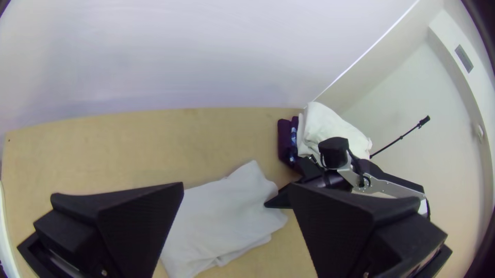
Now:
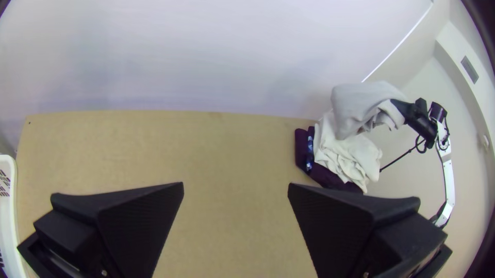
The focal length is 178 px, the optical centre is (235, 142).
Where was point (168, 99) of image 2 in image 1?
[142, 97]
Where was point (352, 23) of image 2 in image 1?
[338, 7]
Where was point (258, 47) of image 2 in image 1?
[233, 36]
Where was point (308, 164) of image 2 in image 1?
[291, 158]
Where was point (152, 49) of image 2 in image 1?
[120, 49]
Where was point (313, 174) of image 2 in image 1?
[297, 167]
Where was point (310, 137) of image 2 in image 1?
[294, 129]
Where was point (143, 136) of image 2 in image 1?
[115, 142]
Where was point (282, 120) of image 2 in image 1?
[264, 110]
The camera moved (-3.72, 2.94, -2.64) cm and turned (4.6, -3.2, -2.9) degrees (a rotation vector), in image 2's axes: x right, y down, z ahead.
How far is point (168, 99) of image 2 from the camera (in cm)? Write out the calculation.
In image 1: (142, 97)
Lens distortion: too large to triangulate
Depth ≈ 57.3 cm
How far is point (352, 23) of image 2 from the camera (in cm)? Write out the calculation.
In image 1: (338, 7)
Lens distortion: too large to triangulate
Depth ≈ 46.7 cm
